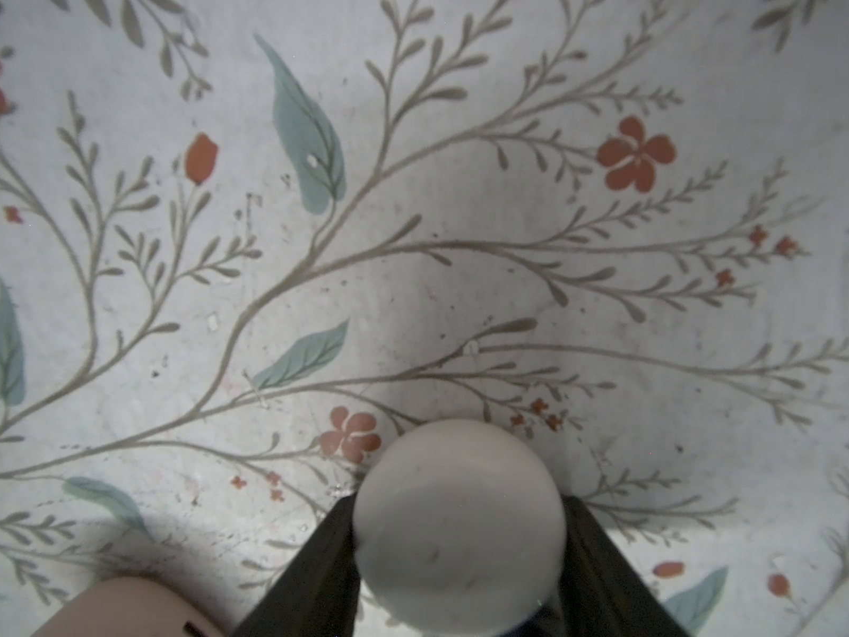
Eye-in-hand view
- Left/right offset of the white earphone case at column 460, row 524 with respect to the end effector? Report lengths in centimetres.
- 0.1 cm left, more or less.
